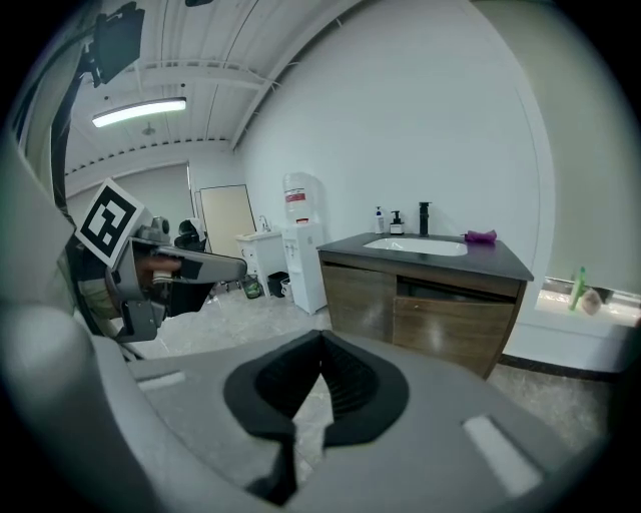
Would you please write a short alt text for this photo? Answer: A wide-angle view past a gripper shows a wooden vanity with a black tap in a white-walled room.
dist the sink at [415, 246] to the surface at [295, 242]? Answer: approximately 90 cm
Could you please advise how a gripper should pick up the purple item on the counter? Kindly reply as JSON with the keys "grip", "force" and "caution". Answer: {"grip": "close the jaws around the middle of the item from above", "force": "gentle, as it looks soft", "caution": "avoid bumping the black tap nearby"}
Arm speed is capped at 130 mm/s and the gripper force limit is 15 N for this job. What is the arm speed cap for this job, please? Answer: 130 mm/s
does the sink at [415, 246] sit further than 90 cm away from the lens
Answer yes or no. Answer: no
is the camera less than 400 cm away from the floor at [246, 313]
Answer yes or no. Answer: yes
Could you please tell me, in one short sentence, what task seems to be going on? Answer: A gripper seems to be approaching a washbasin counter, perhaps to tidy or clean it, though the exact task isn't clear.
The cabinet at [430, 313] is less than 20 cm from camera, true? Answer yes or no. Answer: no
